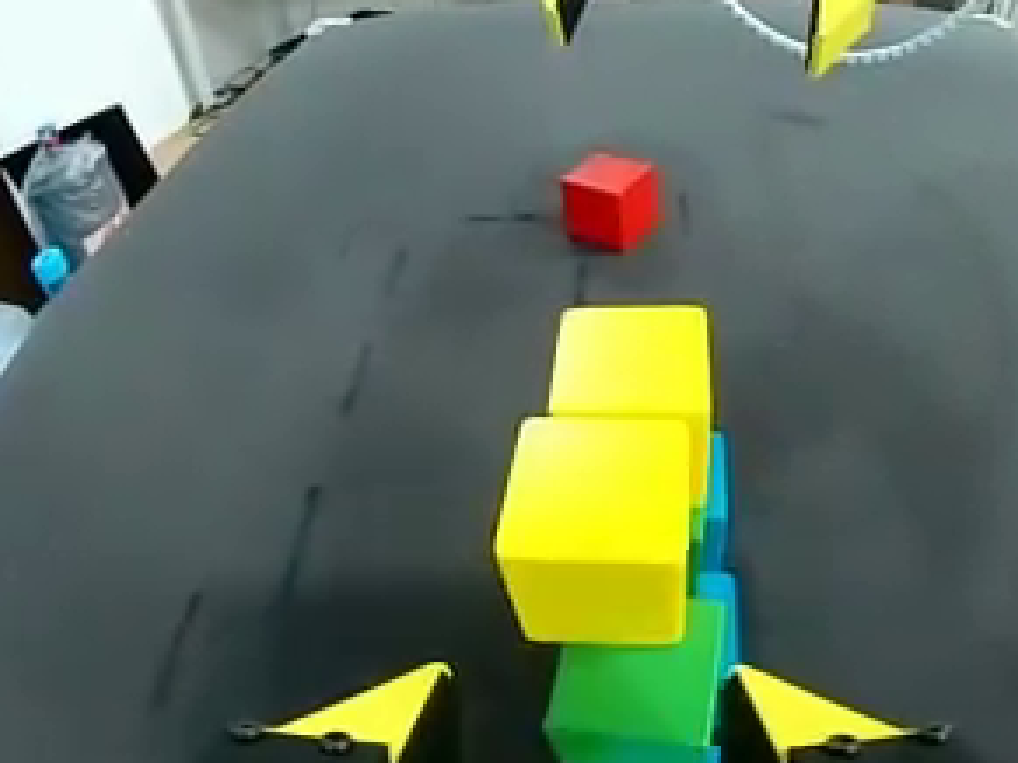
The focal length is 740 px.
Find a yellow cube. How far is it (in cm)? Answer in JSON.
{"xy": [596, 519], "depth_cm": 11.6}
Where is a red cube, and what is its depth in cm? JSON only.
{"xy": [610, 197], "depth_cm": 30.4}
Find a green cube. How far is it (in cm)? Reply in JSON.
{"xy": [634, 705], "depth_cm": 12.3}
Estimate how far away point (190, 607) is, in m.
0.206
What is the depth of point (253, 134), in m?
0.461
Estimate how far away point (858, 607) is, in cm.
19.5
